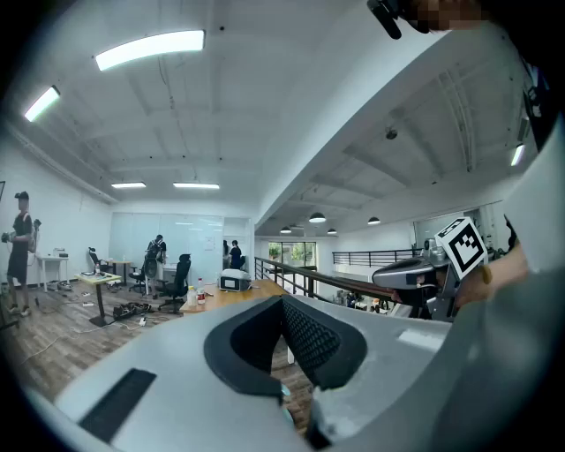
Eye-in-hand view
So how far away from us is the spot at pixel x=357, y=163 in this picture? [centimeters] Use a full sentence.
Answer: Relative to the camera, the spot at pixel x=357, y=163 sits at a depth of 327.1 centimeters.
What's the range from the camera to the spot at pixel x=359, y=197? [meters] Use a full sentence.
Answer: Relative to the camera, the spot at pixel x=359, y=197 sits at a depth of 5.326 meters.
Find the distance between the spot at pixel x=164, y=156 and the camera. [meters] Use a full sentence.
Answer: The estimated depth of the spot at pixel x=164, y=156 from the camera is 2.854 meters.
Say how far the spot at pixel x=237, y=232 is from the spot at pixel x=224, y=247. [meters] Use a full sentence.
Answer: Taking depth into account, the spot at pixel x=237, y=232 and the spot at pixel x=224, y=247 are 0.722 meters apart.
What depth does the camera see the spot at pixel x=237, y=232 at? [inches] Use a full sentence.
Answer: The estimated depth of the spot at pixel x=237, y=232 from the camera is 192.8 inches.
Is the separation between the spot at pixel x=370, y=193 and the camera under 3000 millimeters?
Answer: no
